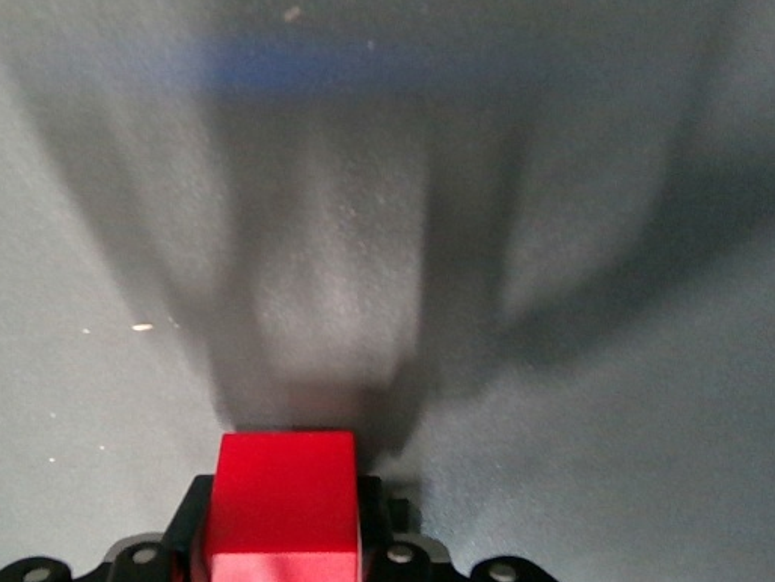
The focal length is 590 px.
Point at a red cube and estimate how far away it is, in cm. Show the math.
Location: (284, 514)
Edge pixels: (207, 527), (358, 527)
Apparent size = 358 − 207 = 151 px
Real size ≈ 3.4 cm
Distance from the camera = focal length × real size / apparent size = 590 × 3.4 / 151 = 13.3 cm
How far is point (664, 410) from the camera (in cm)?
14.1
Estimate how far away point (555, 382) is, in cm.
13.8
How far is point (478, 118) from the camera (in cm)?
9.8
